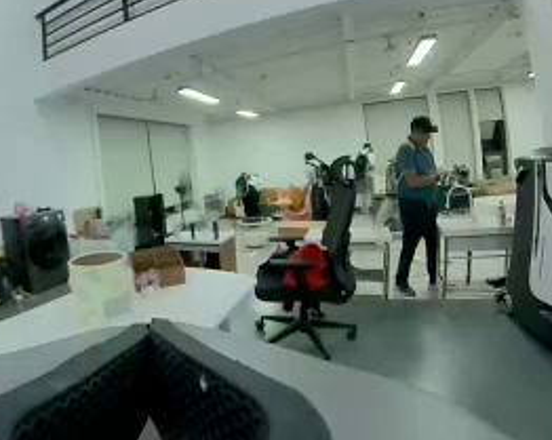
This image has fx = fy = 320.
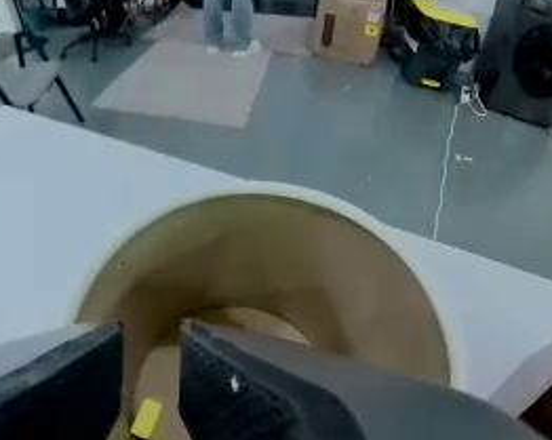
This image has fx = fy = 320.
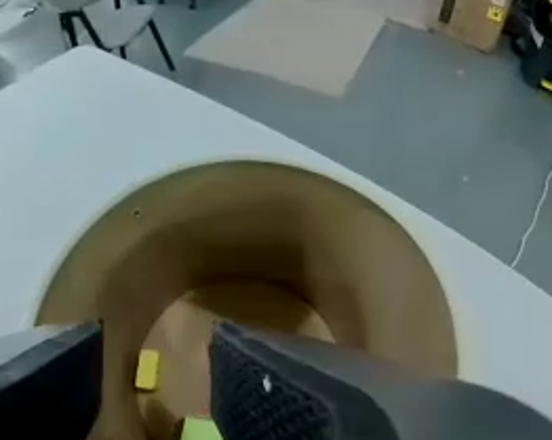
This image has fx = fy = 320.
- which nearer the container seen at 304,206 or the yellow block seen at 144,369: the container
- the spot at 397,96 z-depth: 1.68 m
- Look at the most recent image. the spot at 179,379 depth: 0.26 m
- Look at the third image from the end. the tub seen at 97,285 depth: 0.79 m
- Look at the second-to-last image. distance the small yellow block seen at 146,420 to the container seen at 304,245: 0.20 m
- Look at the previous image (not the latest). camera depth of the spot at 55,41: 2.36 m
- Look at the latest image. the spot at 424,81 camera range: 1.77 m
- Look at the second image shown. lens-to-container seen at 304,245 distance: 0.22 m
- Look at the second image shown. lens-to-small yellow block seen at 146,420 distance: 0.24 m
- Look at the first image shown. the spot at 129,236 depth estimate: 4.74 m
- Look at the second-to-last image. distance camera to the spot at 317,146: 1.72 m
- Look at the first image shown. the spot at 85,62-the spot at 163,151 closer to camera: the spot at 85,62
